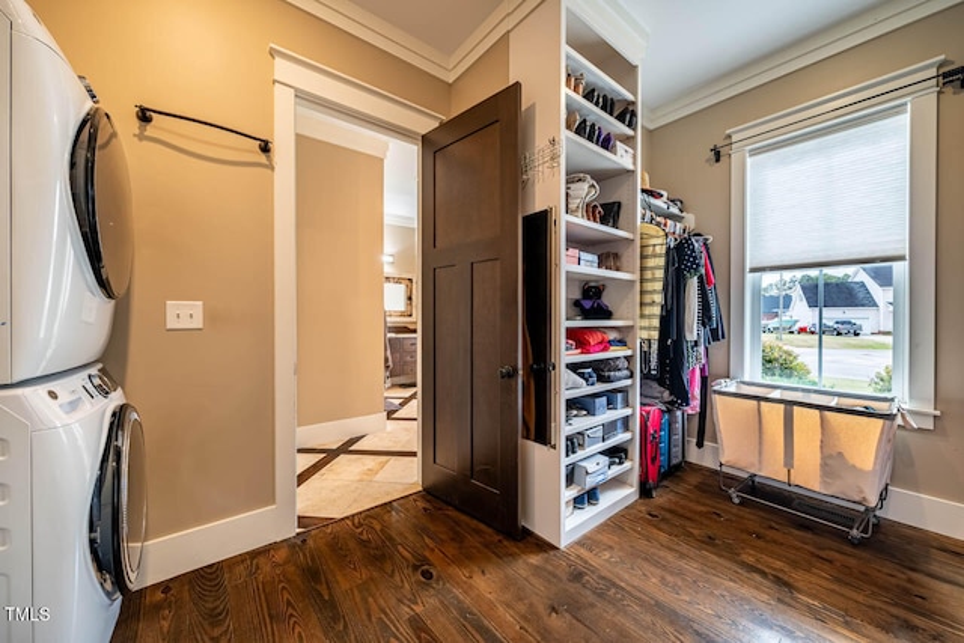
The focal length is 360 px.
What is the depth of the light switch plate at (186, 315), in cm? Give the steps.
Opposite edges: (165, 315), (203, 315)
Actual size ~ 16.8 cm
Size in the image = 203 - 165 = 38 px
Distance from the camera = focal length * actual size / size in the image = 360 * 16.8 / 38 = 159.2 cm
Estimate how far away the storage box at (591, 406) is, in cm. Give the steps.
Opposite edges: (570, 403), (607, 403)
Actual size ~ 20.8 cm
Size in the image = 607 - 570 = 37 px
Distance from the camera = focal length * actual size / size in the image = 360 * 20.8 / 37 = 202.4 cm
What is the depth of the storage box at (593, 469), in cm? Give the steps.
Opposite edges: (572, 471), (608, 471)
Actual size ~ 19.4 cm
Size in the image = 608 - 572 = 36 px
Distance from the camera = focal length * actual size / size in the image = 360 * 19.4 / 36 = 194.0 cm
